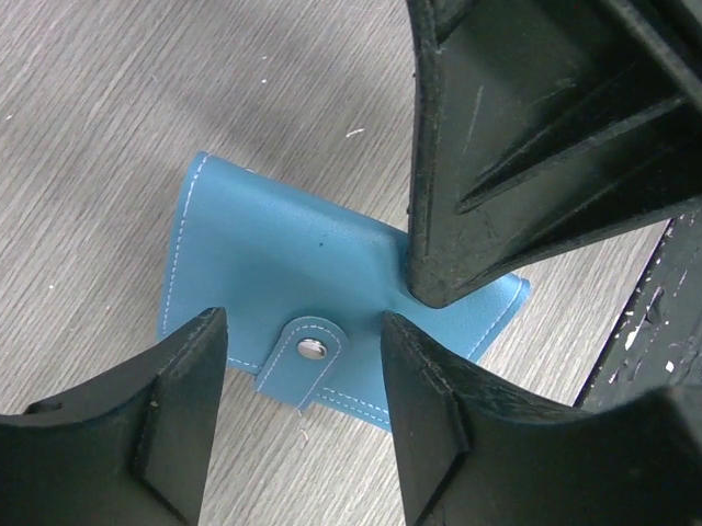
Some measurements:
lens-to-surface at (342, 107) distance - 238 mm
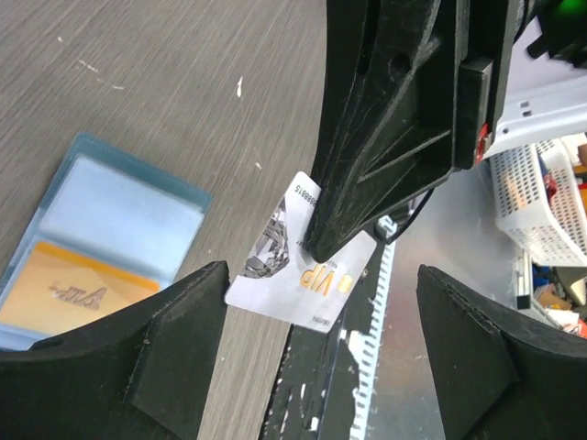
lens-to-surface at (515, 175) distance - 731 mm
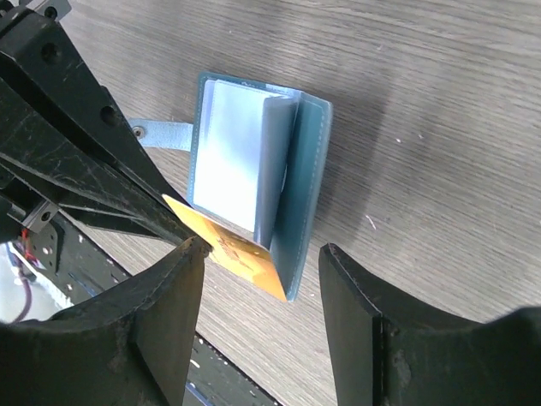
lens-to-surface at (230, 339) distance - 317 mm
